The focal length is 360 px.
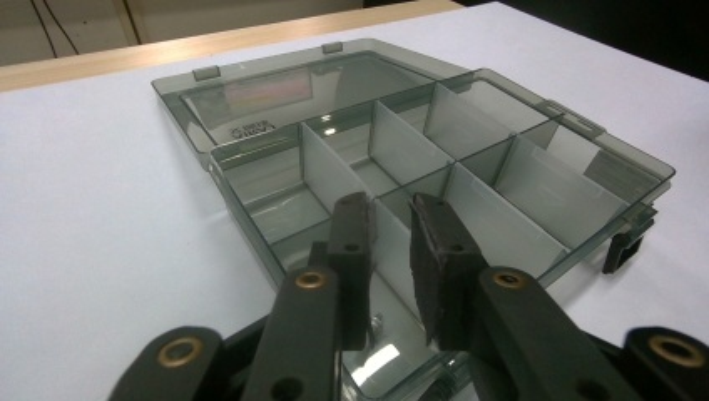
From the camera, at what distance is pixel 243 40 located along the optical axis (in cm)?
39.6

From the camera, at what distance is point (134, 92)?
27.1 centimetres

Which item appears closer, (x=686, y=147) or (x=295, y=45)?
(x=686, y=147)

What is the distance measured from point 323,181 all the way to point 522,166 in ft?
0.36

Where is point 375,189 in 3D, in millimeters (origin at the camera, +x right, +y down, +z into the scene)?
(12, -7, 214)

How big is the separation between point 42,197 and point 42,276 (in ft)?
0.18

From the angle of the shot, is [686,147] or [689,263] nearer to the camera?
[689,263]

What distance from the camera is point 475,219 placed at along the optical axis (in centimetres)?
17.4

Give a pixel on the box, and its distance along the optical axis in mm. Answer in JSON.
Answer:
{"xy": [251, 221], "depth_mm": 137}

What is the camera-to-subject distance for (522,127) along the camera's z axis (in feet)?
0.77

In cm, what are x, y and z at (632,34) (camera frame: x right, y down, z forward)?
(52.8, -31.7, 68.4)

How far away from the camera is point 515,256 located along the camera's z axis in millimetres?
161

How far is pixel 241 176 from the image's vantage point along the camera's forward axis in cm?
18.3

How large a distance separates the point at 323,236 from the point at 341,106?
0.522 feet

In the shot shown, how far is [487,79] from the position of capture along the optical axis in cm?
24.9

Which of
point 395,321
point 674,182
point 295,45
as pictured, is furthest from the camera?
point 295,45

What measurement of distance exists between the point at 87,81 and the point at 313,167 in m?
0.22

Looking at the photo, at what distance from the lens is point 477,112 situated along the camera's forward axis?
21.1cm
